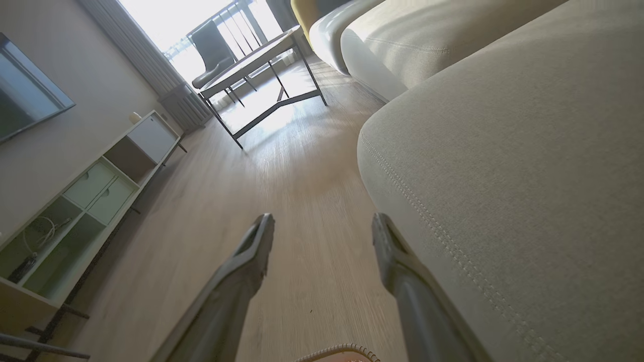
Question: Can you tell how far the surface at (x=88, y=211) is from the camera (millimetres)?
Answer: 1378

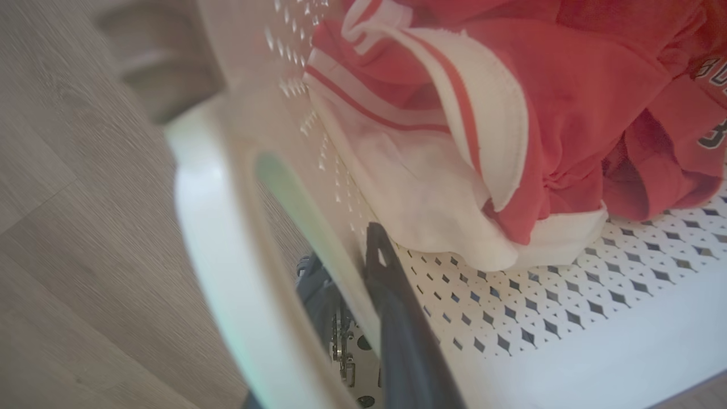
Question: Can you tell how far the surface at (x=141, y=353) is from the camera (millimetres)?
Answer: 471

